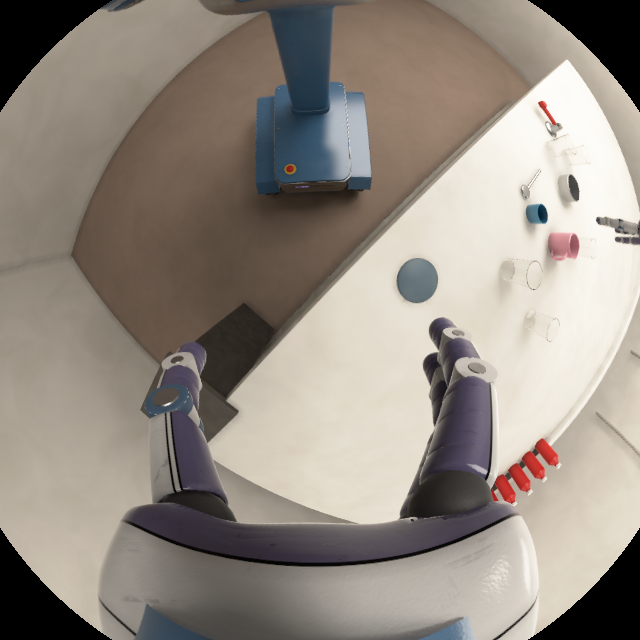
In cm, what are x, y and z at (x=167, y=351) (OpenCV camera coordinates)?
(-107.1, 22.1, 136.1)

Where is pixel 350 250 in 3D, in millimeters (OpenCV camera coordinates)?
(160, -365, 1166)

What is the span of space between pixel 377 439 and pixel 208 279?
1176 millimetres

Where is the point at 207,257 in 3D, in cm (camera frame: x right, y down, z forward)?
(-64.3, -35.7, 117.4)

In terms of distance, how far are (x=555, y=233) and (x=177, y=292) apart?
5.978 ft

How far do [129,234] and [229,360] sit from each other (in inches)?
49.11

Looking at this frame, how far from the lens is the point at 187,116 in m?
0.876

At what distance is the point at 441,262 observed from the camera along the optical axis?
1.581ft

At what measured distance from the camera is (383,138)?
96.1 centimetres

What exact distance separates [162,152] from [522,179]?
1820 mm

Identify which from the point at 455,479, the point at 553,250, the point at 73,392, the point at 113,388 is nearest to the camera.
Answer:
the point at 455,479

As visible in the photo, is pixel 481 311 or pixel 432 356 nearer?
pixel 432 356

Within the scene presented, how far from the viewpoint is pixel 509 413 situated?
2.102 feet

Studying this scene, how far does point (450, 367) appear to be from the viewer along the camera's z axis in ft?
0.258

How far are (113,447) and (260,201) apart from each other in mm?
1546

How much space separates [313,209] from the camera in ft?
3.611

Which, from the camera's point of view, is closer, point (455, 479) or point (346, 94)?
point (455, 479)

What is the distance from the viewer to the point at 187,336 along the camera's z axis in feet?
4.342

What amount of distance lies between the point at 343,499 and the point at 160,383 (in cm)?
102.5

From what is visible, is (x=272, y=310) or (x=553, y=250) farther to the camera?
(x=272, y=310)

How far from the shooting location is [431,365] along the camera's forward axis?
12.0cm

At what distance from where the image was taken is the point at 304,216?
1112 mm

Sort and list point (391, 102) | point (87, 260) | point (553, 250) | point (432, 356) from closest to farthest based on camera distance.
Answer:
point (432, 356) < point (553, 250) < point (391, 102) < point (87, 260)
